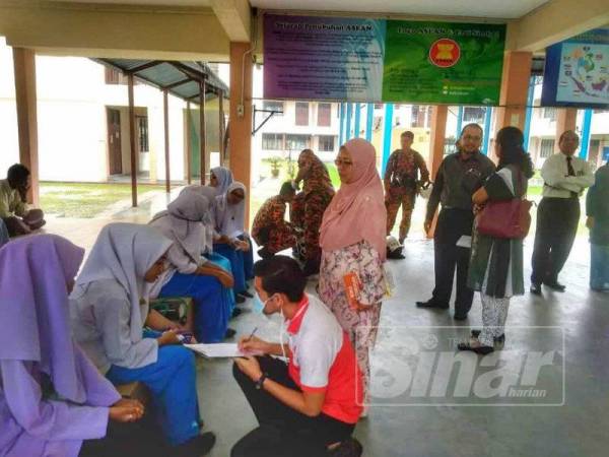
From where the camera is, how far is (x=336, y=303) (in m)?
2.27

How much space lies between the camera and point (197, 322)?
3084mm

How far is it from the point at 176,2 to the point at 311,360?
16.3 feet

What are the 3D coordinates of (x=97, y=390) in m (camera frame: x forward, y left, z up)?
(1.62, 0.72, -0.56)

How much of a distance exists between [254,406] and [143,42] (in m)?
4.94

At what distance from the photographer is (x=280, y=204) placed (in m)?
4.50

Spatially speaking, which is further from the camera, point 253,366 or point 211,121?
point 211,121

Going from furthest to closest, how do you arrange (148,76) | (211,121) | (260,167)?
(260,167), (211,121), (148,76)

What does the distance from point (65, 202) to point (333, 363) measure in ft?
31.4

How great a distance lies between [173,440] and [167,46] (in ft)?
15.7

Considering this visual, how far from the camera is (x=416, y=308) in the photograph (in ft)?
13.1

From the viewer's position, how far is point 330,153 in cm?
2733

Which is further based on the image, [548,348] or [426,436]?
[548,348]

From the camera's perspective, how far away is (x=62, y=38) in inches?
219

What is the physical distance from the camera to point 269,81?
5449 millimetres

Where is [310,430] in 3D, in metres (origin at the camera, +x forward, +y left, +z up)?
(1.67, -0.02, -0.72)

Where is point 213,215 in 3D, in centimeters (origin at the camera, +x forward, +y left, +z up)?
(419, 82, 11)

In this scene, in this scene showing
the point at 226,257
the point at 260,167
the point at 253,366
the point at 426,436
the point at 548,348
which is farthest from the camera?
the point at 260,167

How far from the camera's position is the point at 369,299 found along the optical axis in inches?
84.6

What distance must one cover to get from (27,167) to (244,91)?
3.24 meters

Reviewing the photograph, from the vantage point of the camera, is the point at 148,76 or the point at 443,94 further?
the point at 148,76

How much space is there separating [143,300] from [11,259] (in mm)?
831

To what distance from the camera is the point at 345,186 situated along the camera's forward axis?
2.27 metres
